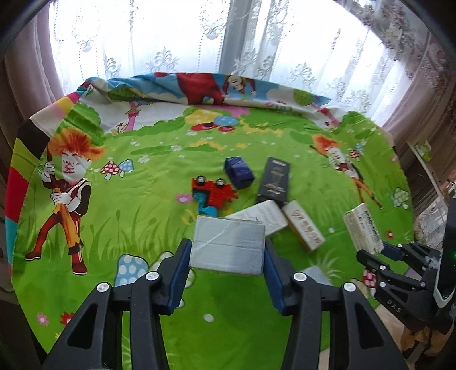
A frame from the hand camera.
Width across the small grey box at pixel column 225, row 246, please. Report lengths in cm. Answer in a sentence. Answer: The breadth of the small grey box at pixel column 225, row 246 is about 4.2 cm.
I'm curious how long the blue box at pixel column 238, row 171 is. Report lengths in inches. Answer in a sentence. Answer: Judging from the image, the blue box at pixel column 238, row 171 is about 2.1 in long.
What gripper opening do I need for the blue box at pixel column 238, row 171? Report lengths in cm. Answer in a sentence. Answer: The blue box at pixel column 238, row 171 measures 3.4 cm across.
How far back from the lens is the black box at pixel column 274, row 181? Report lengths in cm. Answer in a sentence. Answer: In this image, the depth of the black box at pixel column 274, row 181 is roughly 23.7 cm.
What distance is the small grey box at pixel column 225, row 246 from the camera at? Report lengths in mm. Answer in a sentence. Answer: The z-distance from the camera to the small grey box at pixel column 225, row 246 is 99 mm.
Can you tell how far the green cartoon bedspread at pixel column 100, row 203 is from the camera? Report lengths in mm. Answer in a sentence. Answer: The green cartoon bedspread at pixel column 100, row 203 sits 219 mm from the camera.
